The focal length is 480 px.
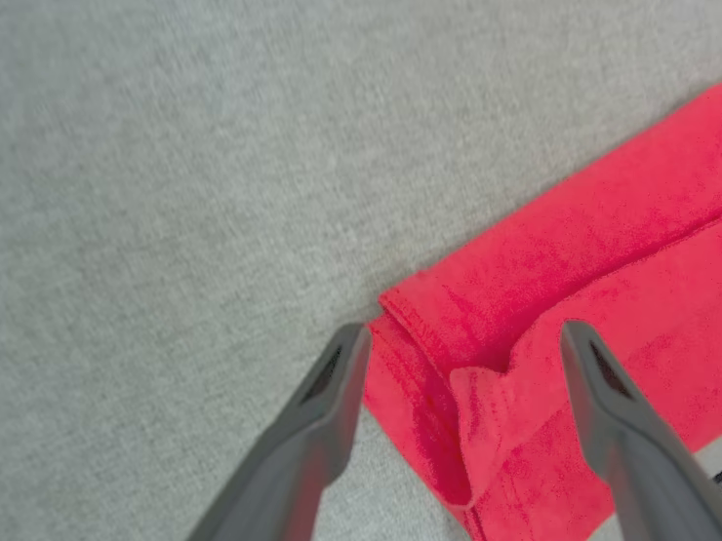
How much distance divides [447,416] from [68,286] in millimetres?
116

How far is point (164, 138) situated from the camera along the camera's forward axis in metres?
0.152

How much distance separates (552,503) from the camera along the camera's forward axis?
158mm

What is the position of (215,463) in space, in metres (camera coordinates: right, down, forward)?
(-0.043, 0.058, 0.153)

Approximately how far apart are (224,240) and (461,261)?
7.4 centimetres

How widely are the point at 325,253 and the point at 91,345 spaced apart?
0.069m

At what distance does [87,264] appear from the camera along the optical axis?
148mm

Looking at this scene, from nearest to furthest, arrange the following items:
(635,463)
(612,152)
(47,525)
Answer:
(635,463)
(47,525)
(612,152)

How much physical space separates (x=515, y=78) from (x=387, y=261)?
8.3 cm

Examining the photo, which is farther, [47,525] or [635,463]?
[47,525]

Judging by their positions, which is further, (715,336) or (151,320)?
(715,336)

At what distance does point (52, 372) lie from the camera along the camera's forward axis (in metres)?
0.147

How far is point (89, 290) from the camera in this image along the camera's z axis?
0.487 ft

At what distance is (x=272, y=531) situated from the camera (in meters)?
0.066

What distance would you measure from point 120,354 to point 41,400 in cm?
2.3

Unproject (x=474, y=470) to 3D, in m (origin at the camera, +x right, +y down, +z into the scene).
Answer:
(0.035, 0.063, 0.146)

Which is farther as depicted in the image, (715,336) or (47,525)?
(715,336)

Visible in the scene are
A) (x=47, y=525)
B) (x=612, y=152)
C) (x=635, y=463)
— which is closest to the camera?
(x=635, y=463)

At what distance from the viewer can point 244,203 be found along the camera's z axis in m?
0.154

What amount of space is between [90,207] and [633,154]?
0.182 m

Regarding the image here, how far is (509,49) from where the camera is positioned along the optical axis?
6.62 inches

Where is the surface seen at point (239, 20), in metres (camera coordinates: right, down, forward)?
(-0.037, -0.078, 0.157)

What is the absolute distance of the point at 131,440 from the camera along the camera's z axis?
0.150m
